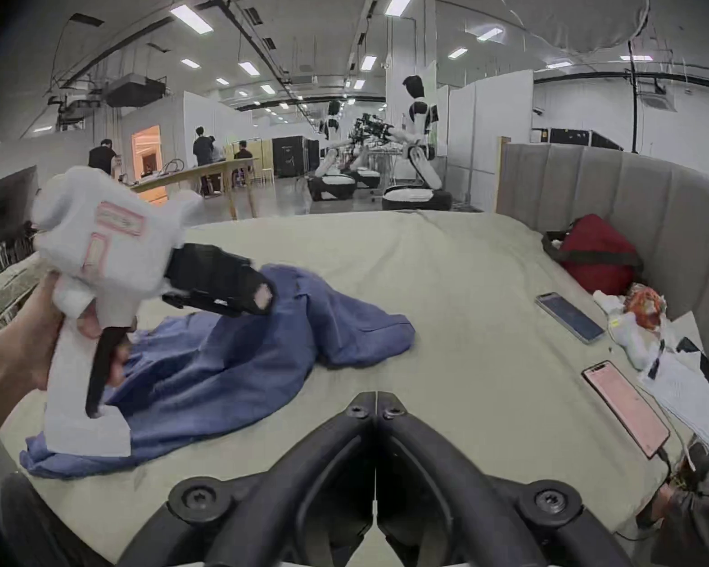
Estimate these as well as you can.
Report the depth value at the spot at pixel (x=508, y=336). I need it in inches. 12.8 in
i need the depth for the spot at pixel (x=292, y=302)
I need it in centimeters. 27.5 cm
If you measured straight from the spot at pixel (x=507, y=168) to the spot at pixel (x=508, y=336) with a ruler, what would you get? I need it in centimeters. 92.6 cm
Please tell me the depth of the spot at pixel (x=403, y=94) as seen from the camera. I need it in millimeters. 4596 mm
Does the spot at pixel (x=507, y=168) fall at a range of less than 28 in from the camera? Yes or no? No
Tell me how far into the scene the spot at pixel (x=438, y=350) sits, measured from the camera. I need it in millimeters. 315 mm
